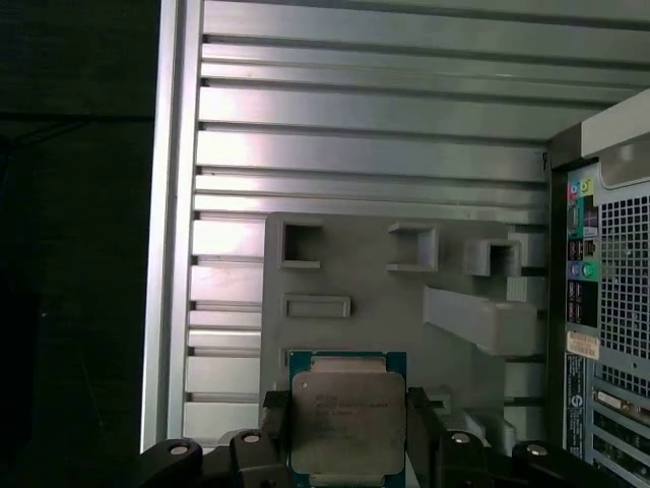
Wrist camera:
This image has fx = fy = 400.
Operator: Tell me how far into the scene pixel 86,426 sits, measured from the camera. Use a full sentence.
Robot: The camera depth at pixel 86,426 is 116.5 cm.
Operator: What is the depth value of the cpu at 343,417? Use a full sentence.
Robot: From the lens, the cpu at 343,417 is about 15.0 cm away.
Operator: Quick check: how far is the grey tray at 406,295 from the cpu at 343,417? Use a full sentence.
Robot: The cpu at 343,417 lies at a distance from the grey tray at 406,295 of about 21.8 cm.
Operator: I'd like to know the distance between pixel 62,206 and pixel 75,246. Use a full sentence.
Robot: Going straight from pixel 62,206 to pixel 75,246 covers 12.4 cm.
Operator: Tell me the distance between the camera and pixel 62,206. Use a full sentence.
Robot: From where the picture was taken, pixel 62,206 is about 118.4 cm away.
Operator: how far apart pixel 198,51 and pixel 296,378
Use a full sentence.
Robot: distance from pixel 198,51 to pixel 296,378 is roughly 32.4 cm
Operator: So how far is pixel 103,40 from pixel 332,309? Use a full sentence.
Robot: Pixel 332,309 lies at a distance from pixel 103,40 of about 128.2 cm.
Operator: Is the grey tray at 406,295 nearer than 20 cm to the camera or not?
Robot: no
